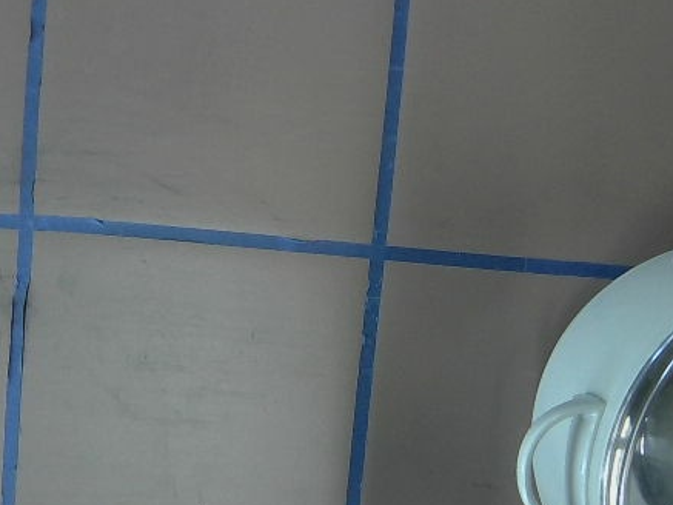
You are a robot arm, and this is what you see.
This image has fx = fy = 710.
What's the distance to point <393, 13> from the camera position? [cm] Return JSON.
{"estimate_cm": 47.5}

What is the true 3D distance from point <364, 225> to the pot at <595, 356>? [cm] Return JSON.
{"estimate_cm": 16.7}

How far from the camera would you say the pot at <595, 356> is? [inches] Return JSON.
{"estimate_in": 15.5}

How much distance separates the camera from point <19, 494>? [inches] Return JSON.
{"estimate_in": 19.1}

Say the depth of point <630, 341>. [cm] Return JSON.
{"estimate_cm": 37.3}

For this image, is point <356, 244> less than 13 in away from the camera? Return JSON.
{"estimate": false}

